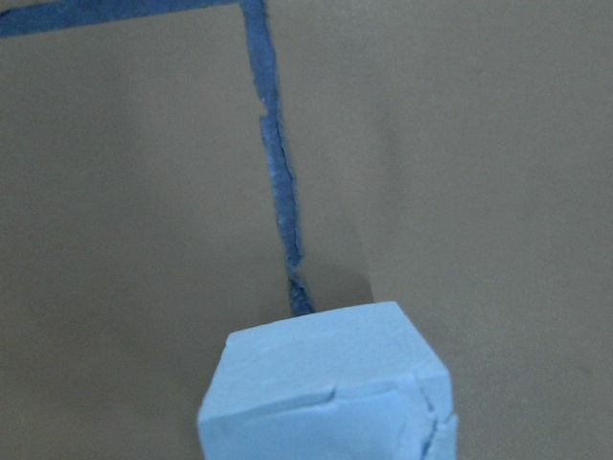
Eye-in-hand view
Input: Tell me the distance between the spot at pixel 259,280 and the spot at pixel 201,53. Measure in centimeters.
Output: 8.8 cm
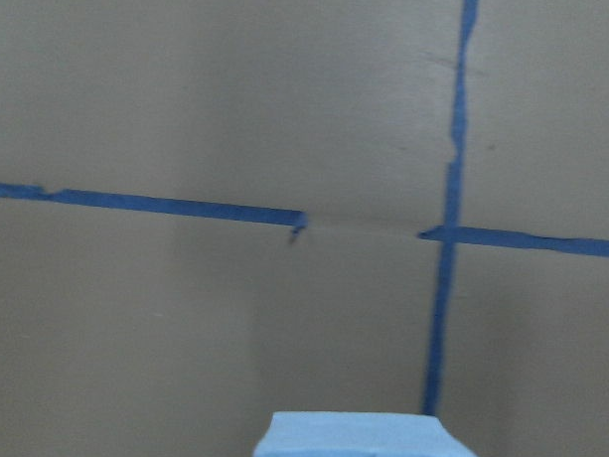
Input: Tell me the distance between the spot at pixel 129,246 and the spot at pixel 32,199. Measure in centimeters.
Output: 8.1 cm
